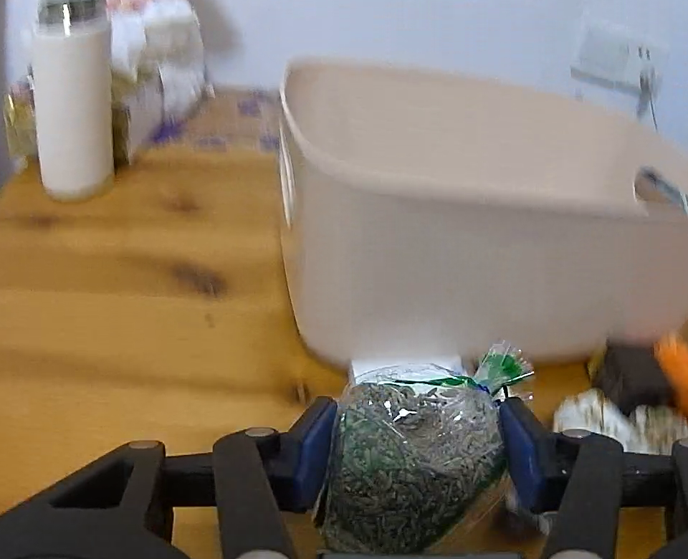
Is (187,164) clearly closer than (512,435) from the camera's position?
No

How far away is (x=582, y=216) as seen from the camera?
22.3 cm

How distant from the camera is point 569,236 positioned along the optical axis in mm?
230

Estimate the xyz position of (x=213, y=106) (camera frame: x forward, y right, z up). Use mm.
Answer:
(585, -155, 197)

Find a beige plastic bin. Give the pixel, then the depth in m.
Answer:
(491, 251), 0.231 m

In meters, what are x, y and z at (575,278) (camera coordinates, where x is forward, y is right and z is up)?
(0.251, 0.115, 0.001)

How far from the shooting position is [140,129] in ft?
1.50

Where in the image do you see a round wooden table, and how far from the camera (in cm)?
(82, 315), 29.1 cm

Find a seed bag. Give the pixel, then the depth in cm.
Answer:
(412, 459), 12.8 cm

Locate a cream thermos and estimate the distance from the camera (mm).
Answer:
[69, 127], 359 mm

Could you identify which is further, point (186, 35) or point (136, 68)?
point (186, 35)

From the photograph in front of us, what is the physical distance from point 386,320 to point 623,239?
124 mm

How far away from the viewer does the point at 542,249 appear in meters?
0.23

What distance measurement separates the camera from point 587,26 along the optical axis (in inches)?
25.58

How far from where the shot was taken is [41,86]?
1.098ft

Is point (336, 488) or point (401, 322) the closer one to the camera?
point (336, 488)

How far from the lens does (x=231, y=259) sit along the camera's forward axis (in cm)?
35.5

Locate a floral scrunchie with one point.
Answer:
[605,418]

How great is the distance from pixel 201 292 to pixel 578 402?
0.739 feet

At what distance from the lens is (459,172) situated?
0.43m

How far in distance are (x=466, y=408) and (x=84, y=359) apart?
216mm

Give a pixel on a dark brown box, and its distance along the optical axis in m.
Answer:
(630, 380), 0.261 m

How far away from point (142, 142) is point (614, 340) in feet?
1.41
